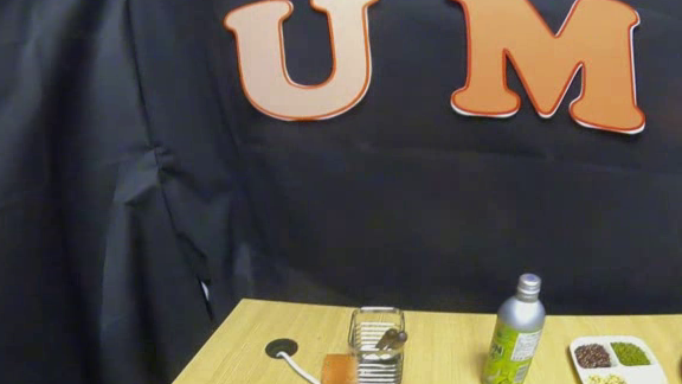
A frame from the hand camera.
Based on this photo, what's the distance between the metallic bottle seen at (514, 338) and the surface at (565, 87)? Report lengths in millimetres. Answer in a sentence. The metallic bottle seen at (514, 338) and the surface at (565, 87) are 490 mm apart.
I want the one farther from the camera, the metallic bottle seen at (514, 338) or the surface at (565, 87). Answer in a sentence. For the metallic bottle seen at (514, 338) versus the surface at (565, 87), the deeper object is the surface at (565, 87).
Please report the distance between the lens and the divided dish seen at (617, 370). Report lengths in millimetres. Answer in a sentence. The divided dish seen at (617, 370) sits 421 mm from the camera.
